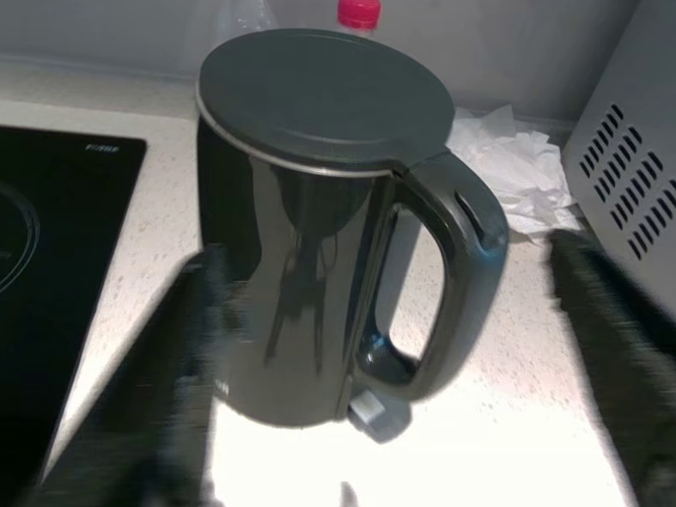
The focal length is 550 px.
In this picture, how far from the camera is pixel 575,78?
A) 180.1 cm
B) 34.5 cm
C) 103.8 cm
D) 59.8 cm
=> D) 59.8 cm
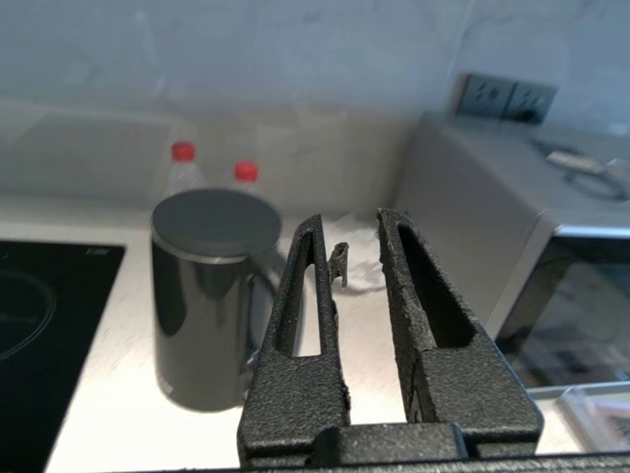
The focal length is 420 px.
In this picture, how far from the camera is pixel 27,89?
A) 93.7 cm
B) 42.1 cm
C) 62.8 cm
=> C) 62.8 cm
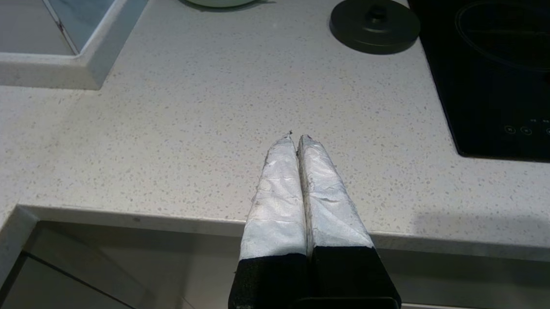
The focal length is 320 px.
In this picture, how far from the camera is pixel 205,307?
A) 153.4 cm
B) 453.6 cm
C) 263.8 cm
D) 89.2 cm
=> D) 89.2 cm
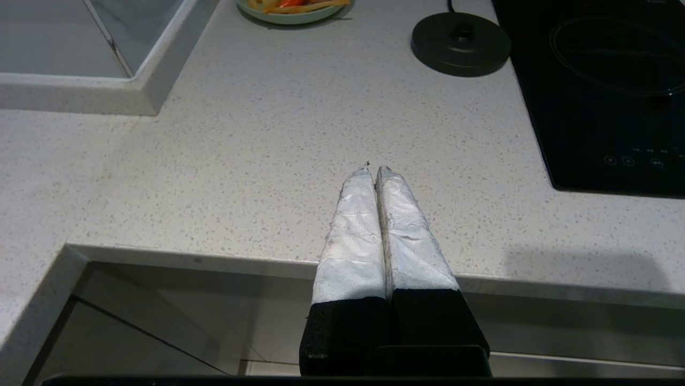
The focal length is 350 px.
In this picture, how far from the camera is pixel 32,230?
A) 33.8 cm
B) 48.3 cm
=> A) 33.8 cm
